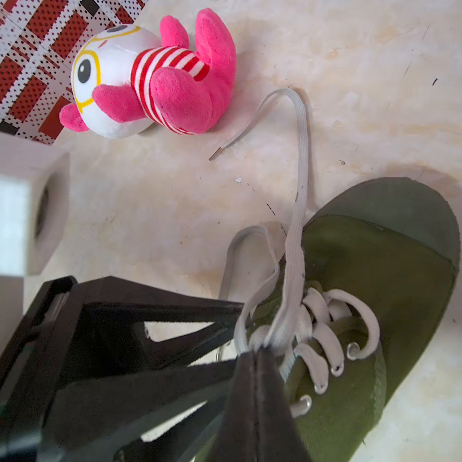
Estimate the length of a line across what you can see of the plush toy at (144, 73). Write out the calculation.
Actual size ≈ 17.5 cm
Edges: (71, 78), (235, 69)
Size in pixels = √((235 − 71)² + (78 − 69)²) = 164 px
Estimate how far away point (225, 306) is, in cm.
14.8
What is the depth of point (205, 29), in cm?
24.1
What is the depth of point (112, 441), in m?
0.083
